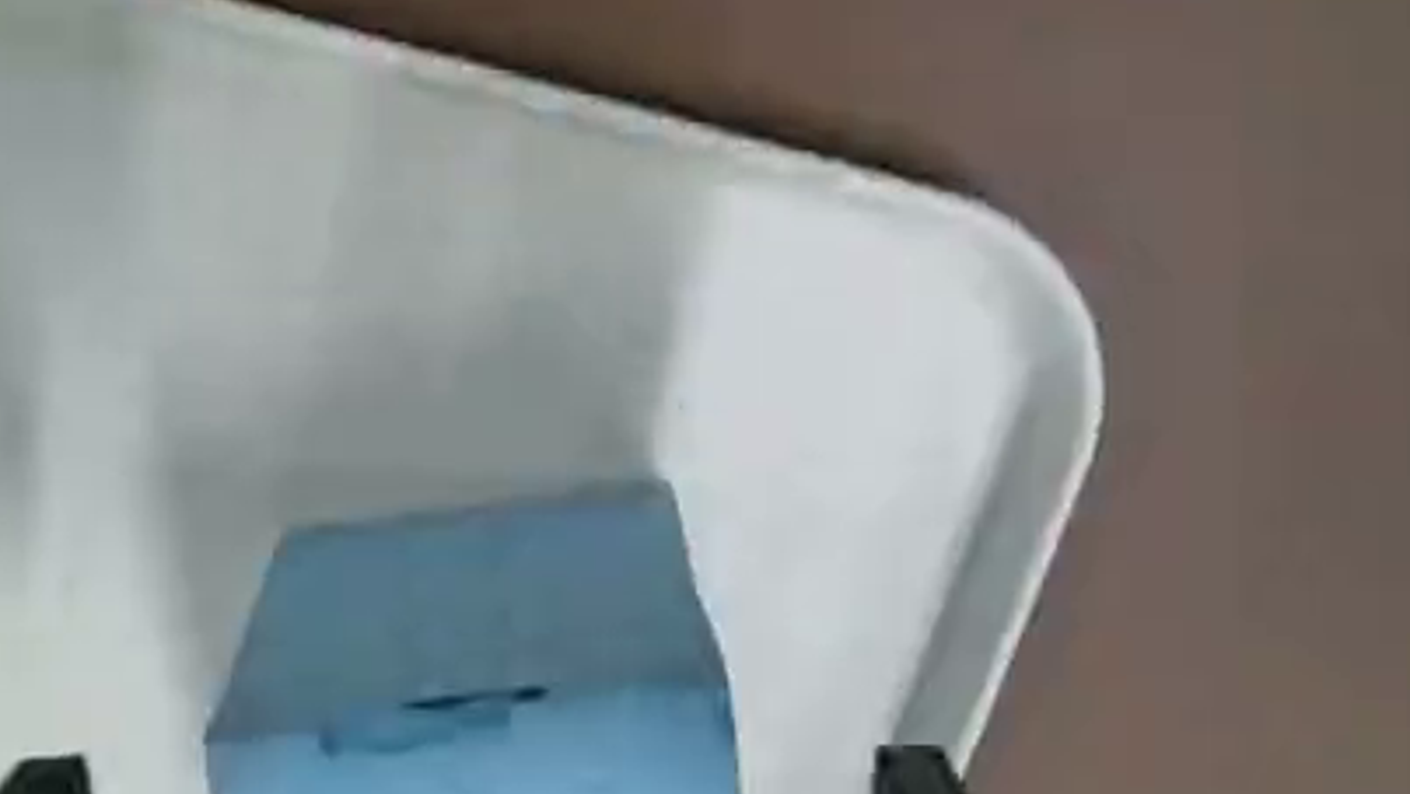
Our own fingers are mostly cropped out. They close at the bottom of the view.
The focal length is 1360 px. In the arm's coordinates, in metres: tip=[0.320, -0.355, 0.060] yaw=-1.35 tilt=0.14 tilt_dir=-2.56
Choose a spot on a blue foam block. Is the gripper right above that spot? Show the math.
Blue foam block: at (470, 736)
Where the gripper would land: (497, 777)
Gap right in the picture ~ -0.003 m
Gap up in the picture ~ 0.006 m
Picture right, in the arm's axes = (cos(yaw), sin(yaw)) = (cos(-1.35), sin(-1.35)) = (0.219, -0.976)
Picture up, in the arm's axes = (-sin(yaw), cos(yaw)) = (0.976, 0.219)
Move = gap right * picture right + gap up * picture up = -0.003 * (0.219, -0.976) + 0.006 * (0.976, 0.219) = (0.005, 0.004) m
New position = tip + move = (0.320, -0.355) + (0.005, 0.004) = (0.325, -0.351) m
Length of the move = sqrt(0.005**2 + 0.004**2) = 0.006 m
Lined up (within 0.02 m)? 0.006 < 0.02, so yes
